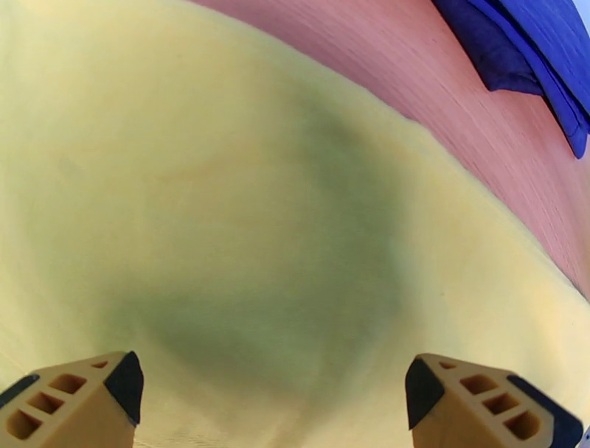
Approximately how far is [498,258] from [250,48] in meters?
0.179

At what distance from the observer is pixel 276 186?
12.4cm

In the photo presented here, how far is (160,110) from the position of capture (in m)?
0.116

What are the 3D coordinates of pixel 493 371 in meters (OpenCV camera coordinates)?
(0.064, 0.043, 0.066)

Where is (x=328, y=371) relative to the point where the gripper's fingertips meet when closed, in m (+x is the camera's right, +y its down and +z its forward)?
(0.020, 0.015, 0.034)

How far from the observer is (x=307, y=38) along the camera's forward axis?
0.428ft

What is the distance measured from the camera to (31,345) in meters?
0.100

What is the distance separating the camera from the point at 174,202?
11.6 cm

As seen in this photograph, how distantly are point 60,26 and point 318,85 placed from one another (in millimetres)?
146

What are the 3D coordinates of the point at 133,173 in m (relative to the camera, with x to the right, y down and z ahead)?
(-0.057, -0.021, 0.113)

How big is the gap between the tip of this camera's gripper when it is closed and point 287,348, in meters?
0.030

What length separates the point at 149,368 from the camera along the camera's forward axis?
0.360ft

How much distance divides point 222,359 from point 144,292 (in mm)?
41

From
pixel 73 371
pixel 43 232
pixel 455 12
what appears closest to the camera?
pixel 73 371

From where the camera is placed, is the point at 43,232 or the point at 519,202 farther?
the point at 519,202

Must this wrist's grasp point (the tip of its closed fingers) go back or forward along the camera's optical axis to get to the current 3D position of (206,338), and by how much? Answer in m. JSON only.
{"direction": "forward", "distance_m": 0.025}

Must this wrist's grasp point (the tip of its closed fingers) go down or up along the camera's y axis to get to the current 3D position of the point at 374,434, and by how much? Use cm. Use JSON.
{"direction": "down", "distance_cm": 5.9}

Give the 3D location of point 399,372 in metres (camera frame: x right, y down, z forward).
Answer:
(0.061, 0.073, 0.134)

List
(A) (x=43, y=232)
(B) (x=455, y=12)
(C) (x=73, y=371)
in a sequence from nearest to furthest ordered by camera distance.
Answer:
(C) (x=73, y=371)
(A) (x=43, y=232)
(B) (x=455, y=12)

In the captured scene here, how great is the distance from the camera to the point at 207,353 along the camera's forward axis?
11.5cm

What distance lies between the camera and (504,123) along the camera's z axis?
0.158 m

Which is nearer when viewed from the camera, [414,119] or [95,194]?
[95,194]

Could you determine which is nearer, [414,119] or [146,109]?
[146,109]

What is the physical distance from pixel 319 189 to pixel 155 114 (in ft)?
0.247

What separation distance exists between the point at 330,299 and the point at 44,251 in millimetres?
125

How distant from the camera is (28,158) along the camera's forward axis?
10.2cm

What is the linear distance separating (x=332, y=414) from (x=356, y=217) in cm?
9.2
